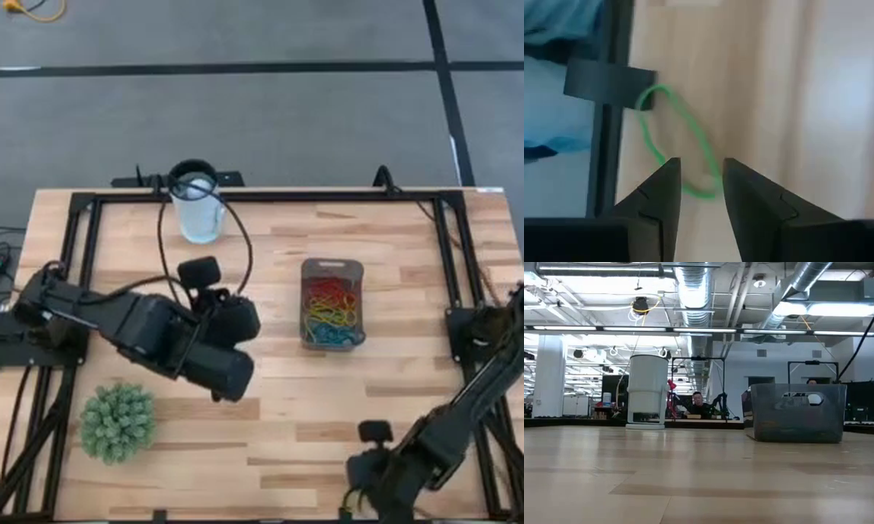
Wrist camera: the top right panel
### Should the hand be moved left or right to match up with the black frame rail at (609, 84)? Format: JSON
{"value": "left"}

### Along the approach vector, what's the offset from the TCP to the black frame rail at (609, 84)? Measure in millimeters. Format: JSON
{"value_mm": 64}

